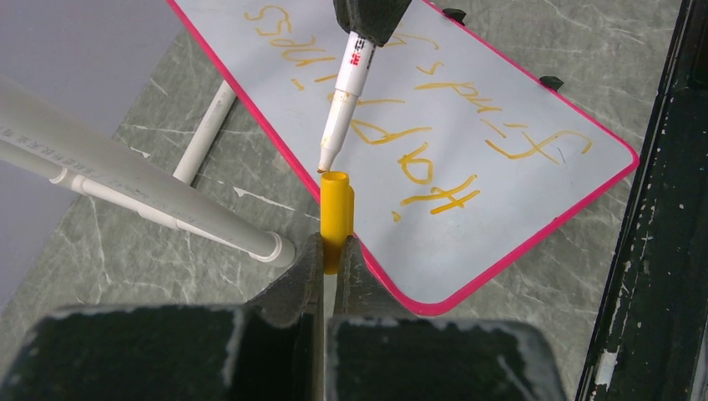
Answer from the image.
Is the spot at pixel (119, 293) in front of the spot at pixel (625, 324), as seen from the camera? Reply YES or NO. NO
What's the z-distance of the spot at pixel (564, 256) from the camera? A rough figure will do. 345 mm
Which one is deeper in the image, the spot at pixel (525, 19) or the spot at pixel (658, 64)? The spot at pixel (525, 19)
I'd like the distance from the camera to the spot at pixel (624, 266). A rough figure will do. 328 mm
